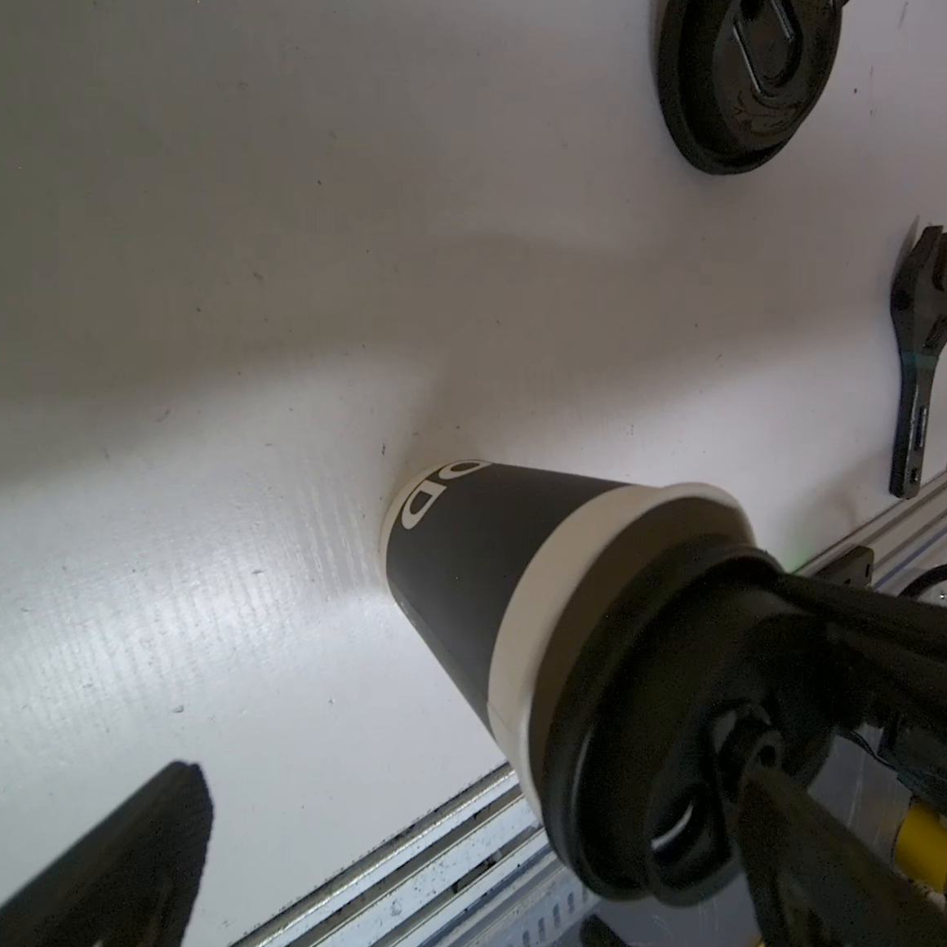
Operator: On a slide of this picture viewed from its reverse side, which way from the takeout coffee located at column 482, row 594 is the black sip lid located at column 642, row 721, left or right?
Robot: left
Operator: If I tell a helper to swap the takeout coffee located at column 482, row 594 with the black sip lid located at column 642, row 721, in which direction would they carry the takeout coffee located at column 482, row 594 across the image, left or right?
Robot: right
